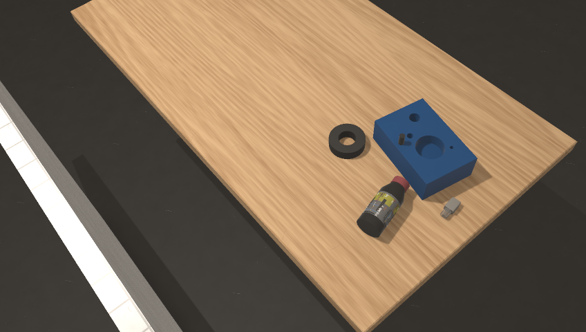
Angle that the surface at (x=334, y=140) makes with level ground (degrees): 0
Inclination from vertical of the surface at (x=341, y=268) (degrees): 90
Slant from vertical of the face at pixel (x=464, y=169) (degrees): 0
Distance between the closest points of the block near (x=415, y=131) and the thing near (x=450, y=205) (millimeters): 24
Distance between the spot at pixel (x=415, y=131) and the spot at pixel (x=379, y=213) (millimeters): 173
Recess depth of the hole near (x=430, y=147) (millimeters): 21
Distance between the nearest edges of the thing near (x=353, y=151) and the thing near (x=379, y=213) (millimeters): 84
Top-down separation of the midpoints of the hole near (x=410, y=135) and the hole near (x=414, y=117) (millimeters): 42
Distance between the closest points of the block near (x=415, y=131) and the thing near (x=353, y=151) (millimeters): 17
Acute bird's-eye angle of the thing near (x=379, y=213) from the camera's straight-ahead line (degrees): 42
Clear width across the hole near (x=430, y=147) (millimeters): 49
